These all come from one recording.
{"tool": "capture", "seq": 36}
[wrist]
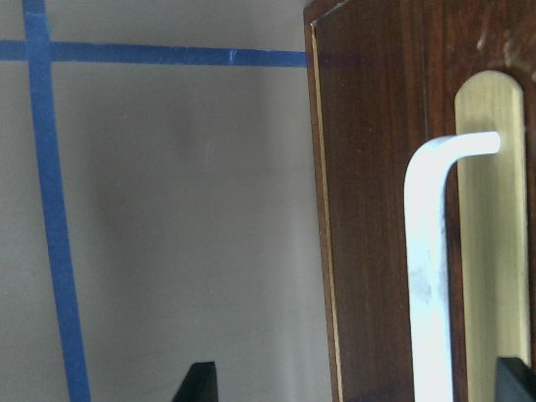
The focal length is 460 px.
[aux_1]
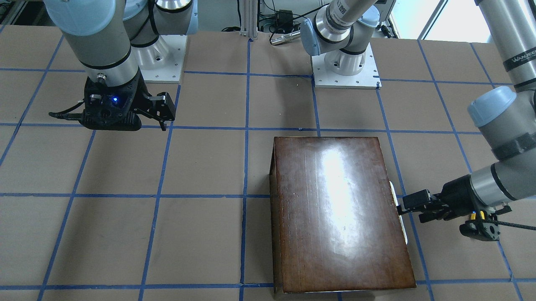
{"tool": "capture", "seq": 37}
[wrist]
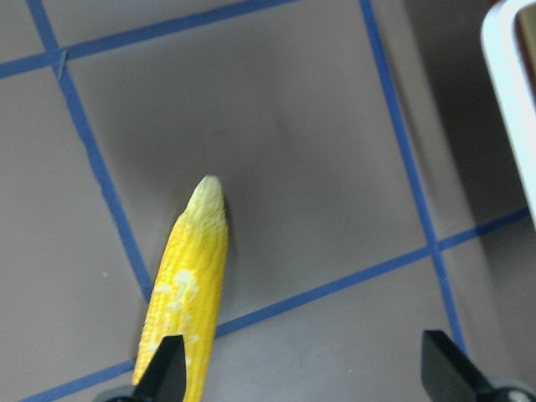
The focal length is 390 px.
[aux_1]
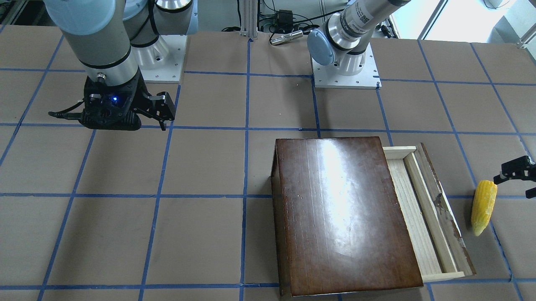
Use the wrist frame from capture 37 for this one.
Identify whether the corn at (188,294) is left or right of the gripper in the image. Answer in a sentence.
To reach the corn at (188,294), the hand has to go left.

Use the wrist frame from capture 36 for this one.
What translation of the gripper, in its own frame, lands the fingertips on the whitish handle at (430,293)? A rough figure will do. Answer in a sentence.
In the tool frame, the whitish handle at (430,293) is offset from the fingertips by 2 centimeters to the right, 3 centimeters up and 1 centimeter back.

